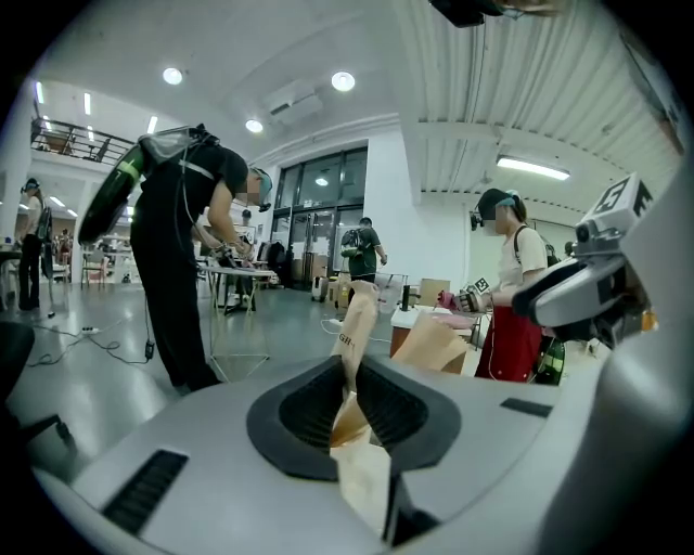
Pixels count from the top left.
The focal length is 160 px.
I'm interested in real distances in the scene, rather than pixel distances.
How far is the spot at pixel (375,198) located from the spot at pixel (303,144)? Approximately 294.3 cm
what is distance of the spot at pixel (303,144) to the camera Approximately 405.1 cm
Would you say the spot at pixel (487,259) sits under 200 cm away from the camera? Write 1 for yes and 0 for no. 0
